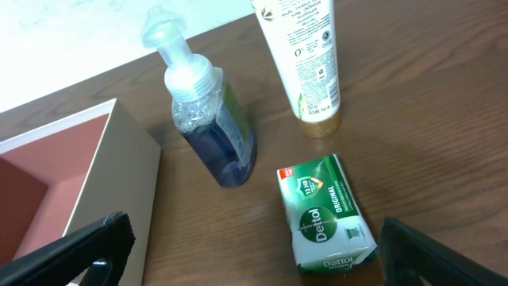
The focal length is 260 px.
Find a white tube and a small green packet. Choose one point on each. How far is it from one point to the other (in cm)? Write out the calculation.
White tube: at (297, 21), depth ≈ 18.3 cm
Small green packet: at (334, 243), depth ≈ 18.0 cm
Offset across the image ≈ 15.9 cm
Depth offset = 18.3 - 18.0 = 0.3 cm
Total distance = √(offset across the image² + depth offset²) = √(15.9² + 0.3²) = 15.9 cm
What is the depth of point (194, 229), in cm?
25.5
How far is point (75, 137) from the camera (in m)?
0.318
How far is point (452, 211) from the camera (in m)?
0.192
